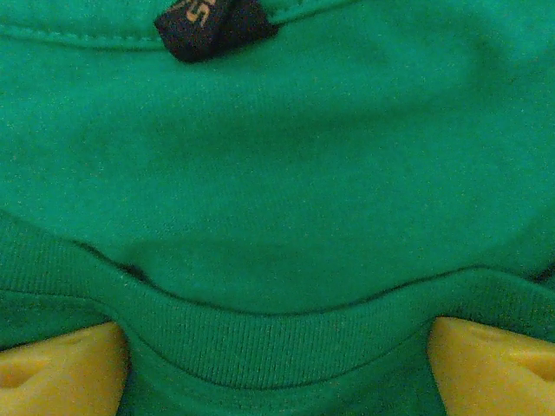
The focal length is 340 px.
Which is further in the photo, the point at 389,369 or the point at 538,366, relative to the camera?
the point at 389,369

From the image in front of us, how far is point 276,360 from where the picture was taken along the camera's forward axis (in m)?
0.078

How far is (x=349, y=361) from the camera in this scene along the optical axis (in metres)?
0.081

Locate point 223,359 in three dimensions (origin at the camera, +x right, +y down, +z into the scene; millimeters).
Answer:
(-11, 34, 77)

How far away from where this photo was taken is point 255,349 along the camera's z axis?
77 mm

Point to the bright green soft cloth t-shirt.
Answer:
(277,174)

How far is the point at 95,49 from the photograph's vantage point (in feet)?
0.249

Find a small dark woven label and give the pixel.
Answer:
(211, 24)

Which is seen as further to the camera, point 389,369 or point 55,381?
point 389,369

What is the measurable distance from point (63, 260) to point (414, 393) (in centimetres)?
10.3

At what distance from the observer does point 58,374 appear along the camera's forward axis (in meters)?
0.066

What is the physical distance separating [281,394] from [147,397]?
38 mm

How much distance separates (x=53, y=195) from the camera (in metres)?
0.075

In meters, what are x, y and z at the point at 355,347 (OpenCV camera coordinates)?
(0.020, 0.033, 0.081)

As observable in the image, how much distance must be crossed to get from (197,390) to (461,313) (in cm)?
7.0

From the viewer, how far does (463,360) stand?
0.077 meters

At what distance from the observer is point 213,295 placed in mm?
77

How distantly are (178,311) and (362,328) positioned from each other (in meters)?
0.043
